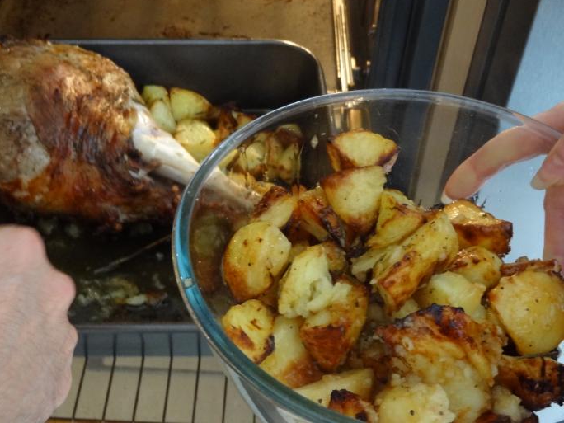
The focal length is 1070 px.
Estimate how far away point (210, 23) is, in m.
1.47
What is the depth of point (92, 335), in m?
0.96
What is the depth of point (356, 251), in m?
0.73
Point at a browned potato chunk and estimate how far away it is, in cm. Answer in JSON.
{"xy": [415, 260], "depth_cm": 67.9}
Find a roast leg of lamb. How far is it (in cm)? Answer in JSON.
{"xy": [73, 137], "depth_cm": 107.1}
